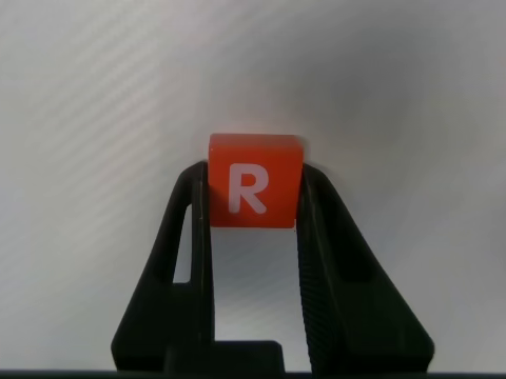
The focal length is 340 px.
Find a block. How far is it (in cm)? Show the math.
Pixel: (255, 161)
Endpoints: (254, 226), (256, 134)
Size in the image = √((256 - 254)² + (226 - 134)²) = 92 px
True size ≈ 3.1 cm
Distance from the camera = focal length × true size / size in the image = 340 × 3.1 / 92 = 11.5 cm
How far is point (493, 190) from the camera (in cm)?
12.3
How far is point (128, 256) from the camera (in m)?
0.139
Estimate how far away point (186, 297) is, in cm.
7.6
